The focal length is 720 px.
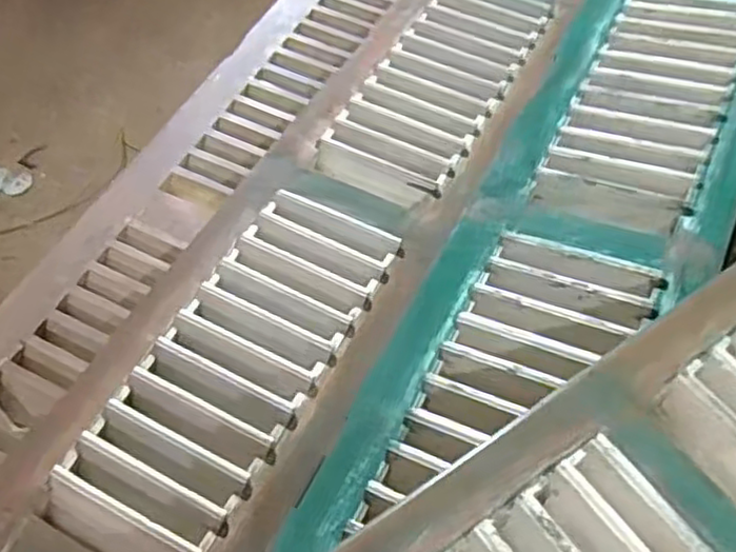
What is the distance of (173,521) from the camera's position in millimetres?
687

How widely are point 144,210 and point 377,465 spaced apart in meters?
0.516

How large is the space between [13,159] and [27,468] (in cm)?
187.9

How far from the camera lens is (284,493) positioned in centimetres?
70.5

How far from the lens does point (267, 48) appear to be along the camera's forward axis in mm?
1169

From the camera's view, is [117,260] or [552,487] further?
[117,260]

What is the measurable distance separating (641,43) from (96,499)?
2.975 feet

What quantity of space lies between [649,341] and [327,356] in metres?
0.332

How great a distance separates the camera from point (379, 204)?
937 mm

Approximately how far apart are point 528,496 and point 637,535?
8.5 cm

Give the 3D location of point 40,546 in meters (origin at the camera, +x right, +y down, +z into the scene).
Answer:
(-0.314, 0.259, 0.674)

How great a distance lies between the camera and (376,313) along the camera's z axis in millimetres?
828

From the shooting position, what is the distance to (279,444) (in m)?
0.734

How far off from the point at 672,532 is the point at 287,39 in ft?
3.059

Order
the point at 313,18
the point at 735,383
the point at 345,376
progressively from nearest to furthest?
the point at 735,383 → the point at 345,376 → the point at 313,18

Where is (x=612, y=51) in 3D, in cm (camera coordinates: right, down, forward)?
(33.4, -30.8, 101.3)

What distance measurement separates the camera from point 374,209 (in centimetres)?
93.3

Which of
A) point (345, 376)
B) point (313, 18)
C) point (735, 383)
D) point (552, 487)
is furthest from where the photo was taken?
point (313, 18)

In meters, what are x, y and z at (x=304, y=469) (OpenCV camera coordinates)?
(-0.064, 0.194, 0.717)

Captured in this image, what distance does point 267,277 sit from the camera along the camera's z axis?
855mm

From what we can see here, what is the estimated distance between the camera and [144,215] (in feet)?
3.186

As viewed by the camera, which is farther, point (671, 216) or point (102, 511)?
point (671, 216)

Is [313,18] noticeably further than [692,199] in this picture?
Yes
